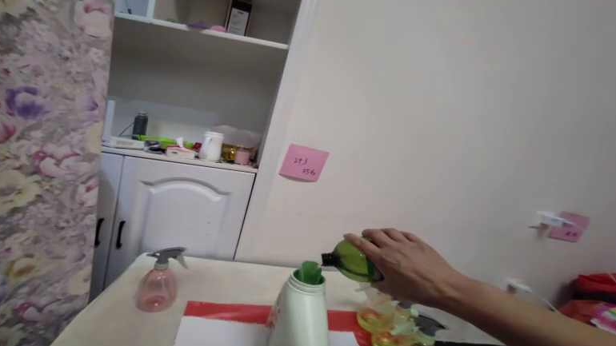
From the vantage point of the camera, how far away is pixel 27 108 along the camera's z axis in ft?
1.18

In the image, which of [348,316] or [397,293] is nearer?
[397,293]

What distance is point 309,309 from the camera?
1.288 ft

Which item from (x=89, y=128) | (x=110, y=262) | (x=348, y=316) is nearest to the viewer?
(x=89, y=128)

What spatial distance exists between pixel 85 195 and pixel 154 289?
0.34 metres

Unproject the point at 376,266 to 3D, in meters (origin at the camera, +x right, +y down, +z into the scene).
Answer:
(0.087, 0.165, 0.363)

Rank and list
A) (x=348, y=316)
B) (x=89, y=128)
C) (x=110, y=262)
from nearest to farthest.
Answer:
(x=89, y=128)
(x=348, y=316)
(x=110, y=262)

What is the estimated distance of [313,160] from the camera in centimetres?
88.6

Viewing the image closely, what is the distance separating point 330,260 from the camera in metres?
0.41

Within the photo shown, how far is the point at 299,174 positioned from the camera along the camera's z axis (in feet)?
2.87

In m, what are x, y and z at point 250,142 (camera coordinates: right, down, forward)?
(-0.241, -0.169, 1.056)

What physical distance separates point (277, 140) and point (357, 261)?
1.819 ft

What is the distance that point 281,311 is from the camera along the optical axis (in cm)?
40.7

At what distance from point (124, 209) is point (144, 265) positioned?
24.7 cm

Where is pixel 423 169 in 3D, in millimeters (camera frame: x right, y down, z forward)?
(400, -18, 1009)

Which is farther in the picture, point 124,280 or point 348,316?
point 348,316

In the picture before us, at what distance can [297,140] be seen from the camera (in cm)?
83.8

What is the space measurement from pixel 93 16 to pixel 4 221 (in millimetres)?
482

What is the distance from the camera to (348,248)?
0.41m

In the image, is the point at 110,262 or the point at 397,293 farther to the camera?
the point at 110,262

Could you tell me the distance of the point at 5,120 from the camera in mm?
338

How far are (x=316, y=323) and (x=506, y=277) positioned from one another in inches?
50.99

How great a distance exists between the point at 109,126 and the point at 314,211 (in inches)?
30.44
